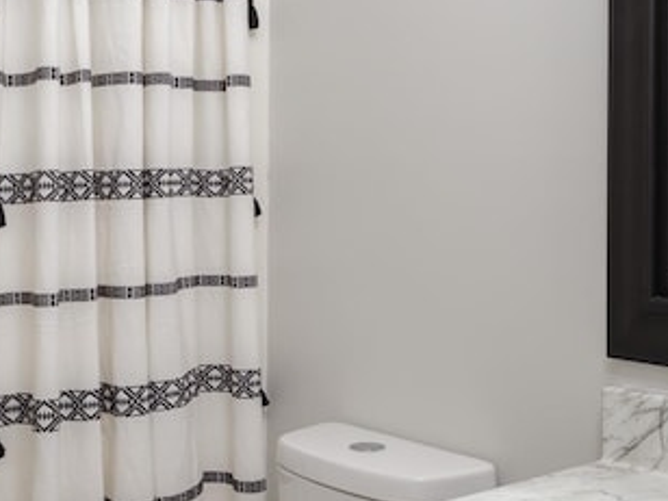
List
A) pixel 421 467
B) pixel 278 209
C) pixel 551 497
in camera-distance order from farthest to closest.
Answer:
1. pixel 278 209
2. pixel 421 467
3. pixel 551 497

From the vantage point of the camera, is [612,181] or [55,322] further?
[55,322]

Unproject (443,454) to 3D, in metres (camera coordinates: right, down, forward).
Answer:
(0.18, 0.33, 1.77)

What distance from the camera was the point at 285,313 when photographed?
7.07 feet

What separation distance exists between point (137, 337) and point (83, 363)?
10 cm

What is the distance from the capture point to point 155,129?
187cm

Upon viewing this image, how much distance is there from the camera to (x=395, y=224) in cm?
188

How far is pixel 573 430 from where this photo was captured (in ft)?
5.27

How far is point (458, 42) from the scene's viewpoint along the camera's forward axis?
1.74 metres

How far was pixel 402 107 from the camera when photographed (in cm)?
185

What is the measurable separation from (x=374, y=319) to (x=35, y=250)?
0.60 meters

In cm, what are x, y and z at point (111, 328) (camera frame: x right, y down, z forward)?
(-38, 13, 187)

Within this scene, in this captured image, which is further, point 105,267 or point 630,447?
point 105,267

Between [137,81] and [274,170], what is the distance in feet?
1.34

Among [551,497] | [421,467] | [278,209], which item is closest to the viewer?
[551,497]

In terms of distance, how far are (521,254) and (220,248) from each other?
601 mm

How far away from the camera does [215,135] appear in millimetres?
1966

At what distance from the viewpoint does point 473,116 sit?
5.64 ft

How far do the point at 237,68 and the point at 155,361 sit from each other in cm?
54

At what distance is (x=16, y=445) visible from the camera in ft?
5.98

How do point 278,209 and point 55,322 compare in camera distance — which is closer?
point 55,322

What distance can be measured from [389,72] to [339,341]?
512mm

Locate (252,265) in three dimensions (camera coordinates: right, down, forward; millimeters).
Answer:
(-149, 27, 1998)
